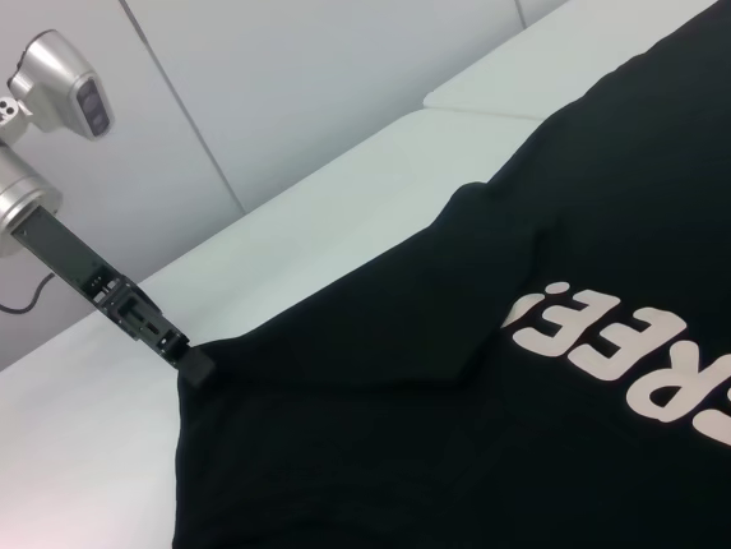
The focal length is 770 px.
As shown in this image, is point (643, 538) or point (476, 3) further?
point (476, 3)

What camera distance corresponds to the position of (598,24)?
2.614ft

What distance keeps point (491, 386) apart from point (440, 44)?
592 millimetres

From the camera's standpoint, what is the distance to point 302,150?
0.86 m

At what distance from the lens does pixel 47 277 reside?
2.552 feet

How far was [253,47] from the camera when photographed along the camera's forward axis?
80.8 cm

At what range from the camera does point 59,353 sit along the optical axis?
0.68 metres

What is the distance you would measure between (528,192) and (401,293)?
12.4 cm

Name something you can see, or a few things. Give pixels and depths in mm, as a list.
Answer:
- cloth (244,397): 476 mm

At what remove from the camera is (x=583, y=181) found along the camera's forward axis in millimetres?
530

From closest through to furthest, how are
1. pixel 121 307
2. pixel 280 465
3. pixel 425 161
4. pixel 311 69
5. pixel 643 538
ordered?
pixel 643 538 → pixel 280 465 → pixel 121 307 → pixel 425 161 → pixel 311 69

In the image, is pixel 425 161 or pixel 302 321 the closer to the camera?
pixel 302 321

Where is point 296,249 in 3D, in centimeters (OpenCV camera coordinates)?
(-5.8, -2.1, 65.3)

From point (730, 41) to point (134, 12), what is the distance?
53.3 cm

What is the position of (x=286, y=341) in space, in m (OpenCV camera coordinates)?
(-0.052, 0.044, 0.509)

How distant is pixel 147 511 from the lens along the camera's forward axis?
440mm

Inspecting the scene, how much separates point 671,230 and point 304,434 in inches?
9.27

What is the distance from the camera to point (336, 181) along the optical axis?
747mm
